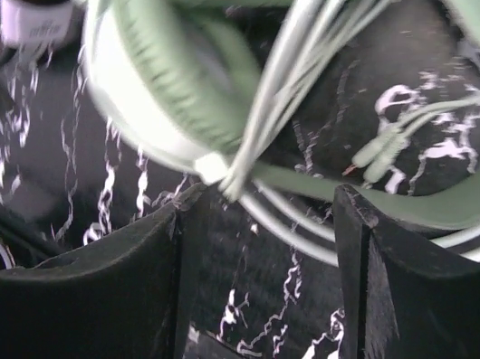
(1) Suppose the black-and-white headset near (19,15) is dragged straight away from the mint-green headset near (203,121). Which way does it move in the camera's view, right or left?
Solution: Left
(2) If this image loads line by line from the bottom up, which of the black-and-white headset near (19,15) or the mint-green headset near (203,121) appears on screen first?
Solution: The mint-green headset
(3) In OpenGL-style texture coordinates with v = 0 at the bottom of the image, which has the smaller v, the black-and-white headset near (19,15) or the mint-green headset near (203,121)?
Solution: The mint-green headset
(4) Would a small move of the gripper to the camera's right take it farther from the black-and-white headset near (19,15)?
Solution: Yes
